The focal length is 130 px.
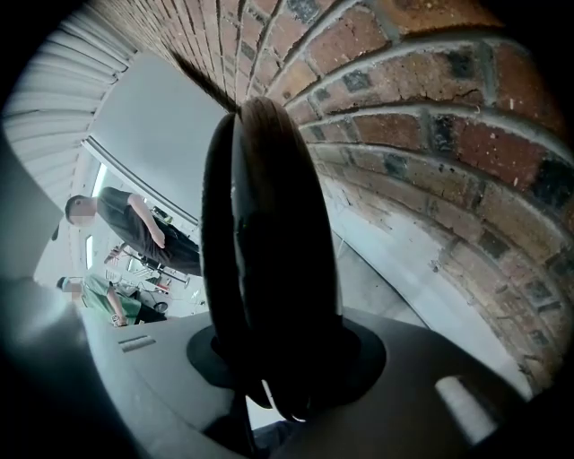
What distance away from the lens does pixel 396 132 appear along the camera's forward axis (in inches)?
4.47

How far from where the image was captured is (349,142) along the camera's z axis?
206mm

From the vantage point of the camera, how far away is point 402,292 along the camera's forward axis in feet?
1.382

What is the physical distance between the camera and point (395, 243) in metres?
0.332

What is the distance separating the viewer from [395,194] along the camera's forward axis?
0.675 ft

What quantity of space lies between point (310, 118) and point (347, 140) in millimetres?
95

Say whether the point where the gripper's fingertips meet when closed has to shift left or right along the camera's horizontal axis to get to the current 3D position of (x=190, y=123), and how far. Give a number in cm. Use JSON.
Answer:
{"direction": "left", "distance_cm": 39.6}

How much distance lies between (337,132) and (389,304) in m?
0.680

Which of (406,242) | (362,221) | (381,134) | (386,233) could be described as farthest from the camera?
(362,221)

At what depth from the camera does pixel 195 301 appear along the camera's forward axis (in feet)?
5.724

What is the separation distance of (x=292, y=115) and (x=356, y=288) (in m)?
0.747

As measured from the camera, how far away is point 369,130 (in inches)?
5.79

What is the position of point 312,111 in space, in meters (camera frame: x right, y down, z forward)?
(0.049, -0.233, 0.206)

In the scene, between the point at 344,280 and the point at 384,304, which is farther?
the point at 344,280

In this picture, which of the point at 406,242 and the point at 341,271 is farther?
the point at 341,271

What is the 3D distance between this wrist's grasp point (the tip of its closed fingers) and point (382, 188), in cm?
27.0

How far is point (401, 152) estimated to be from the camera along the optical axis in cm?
13.2

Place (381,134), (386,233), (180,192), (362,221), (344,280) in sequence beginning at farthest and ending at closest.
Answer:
1. (344,280)
2. (180,192)
3. (362,221)
4. (386,233)
5. (381,134)

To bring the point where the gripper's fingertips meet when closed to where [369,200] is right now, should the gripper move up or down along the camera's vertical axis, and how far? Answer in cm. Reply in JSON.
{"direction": "up", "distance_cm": 13.6}

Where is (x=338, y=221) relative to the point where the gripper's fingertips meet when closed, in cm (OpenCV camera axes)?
(28.0, -11.0, 58.2)

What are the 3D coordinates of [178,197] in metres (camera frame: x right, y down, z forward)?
(-0.516, -0.168, 0.535)

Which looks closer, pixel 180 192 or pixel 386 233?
pixel 386 233

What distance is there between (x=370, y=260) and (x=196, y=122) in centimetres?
99.8

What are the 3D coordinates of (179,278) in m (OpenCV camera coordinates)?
(-2.545, 1.085, 2.633)

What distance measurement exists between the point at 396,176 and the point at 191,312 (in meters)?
2.541

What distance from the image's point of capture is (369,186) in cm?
26.1

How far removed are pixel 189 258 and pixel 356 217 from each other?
110.5cm
